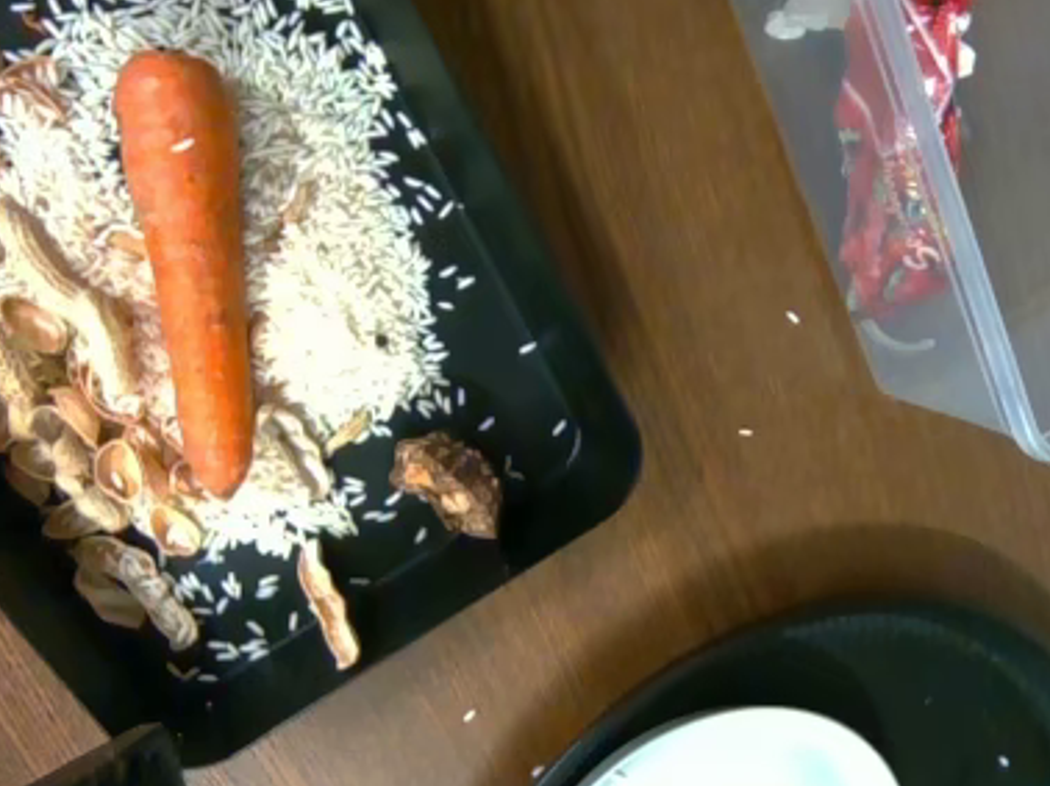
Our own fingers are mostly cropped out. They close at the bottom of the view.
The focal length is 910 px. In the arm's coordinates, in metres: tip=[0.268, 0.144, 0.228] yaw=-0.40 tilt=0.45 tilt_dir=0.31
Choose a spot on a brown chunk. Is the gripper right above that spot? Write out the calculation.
Brown chunk: pixel (445, 476)
Going straight down, the gripper lands at: (394, 441)
Gap right in the image ~ 0.015 m
Gap up in the image ~ -0.010 m
Image right, in the arm's axes = (cos(yaw), sin(yaw)) = (cos(-0.40), sin(-0.40)) = (0.921, -0.389)
Image up, in the arm's axes = (-sin(yaw), cos(yaw)) = (0.389, 0.921)
Move = gap right * image right + gap up * image up = 0.015 * (0.921, -0.389) + (-0.010) * (0.389, 0.921) = (0.010, -0.015) m
Goal = tip + move = (0.268, 0.144) + (0.010, -0.015) = (0.278, 0.129) m
Length of the move = sqrt(0.010**2 + (-0.015)**2) = 0.018 m
Lined up (within 0.02 m)? 0.018 < 0.02, so yes
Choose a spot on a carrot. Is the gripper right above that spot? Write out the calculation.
Carrot: pixel (173, 101)
Going straight down, the gripper lands at: (394, 441)
Gap right in the image ~ -0.060 m
Gap up in the image ~ 0.103 m
Image right, in the arm's axes = (cos(yaw), sin(yaw)) = (cos(-0.40), sin(-0.40)) = (0.921, -0.389)
Image up, in the arm's axes = (-sin(yaw), cos(yaw)) = (0.389, 0.921)
Move = gap right * image right + gap up * image up = -0.060 * (0.921, -0.389) + 0.103 * (0.389, 0.921) = (-0.015, 0.118) m
Goal = tip + move = (0.268, 0.144) + (-0.015, 0.118) = (0.253, 0.262) m
Length of the move = sqrt((-0.015)**2 + 0.118**2) = 0.119 m
Lined up (within 0.02 m)? 0.119 >= 0.02, so no
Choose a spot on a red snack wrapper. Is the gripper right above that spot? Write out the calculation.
Red snack wrapper: pixel (890, 254)
Going straight down, the gripper lands at: (394, 441)
Gap right in the image ~ 0.166 m
Gap up in the image ~ 0.067 m
Image right, in the arm's axes = (cos(yaw), sin(yaw)) = (cos(-0.40), sin(-0.40)) = (0.921, -0.389)
Image up, in the arm's axes = (-sin(yaw), cos(yaw)) = (0.389, 0.921)
Move = gap right * image right + gap up * image up = 0.166 * (0.921, -0.389) + 0.067 * (0.389, 0.921) = (0.179, -0.003) m
Goal = tip + move = (0.268, 0.144) + (0.179, -0.003) = (0.447, 0.141) m
Length of the move = sqrt(0.179**2 + (-0.003)**2) = 0.179 m
Lined up (within 0.02 m)? 0.179 >= 0.02, so no
